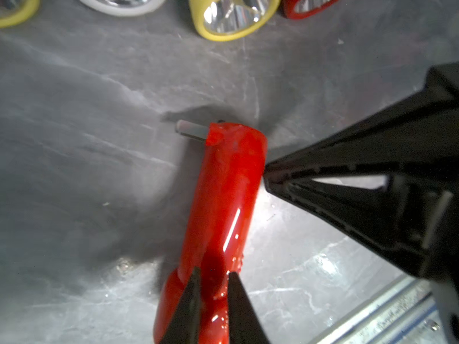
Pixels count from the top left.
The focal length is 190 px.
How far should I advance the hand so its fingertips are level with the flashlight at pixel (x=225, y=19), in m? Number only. 0.078
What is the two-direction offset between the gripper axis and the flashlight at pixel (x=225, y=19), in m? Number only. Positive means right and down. [0.005, -0.113]
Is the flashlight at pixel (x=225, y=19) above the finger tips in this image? yes
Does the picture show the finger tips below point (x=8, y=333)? no
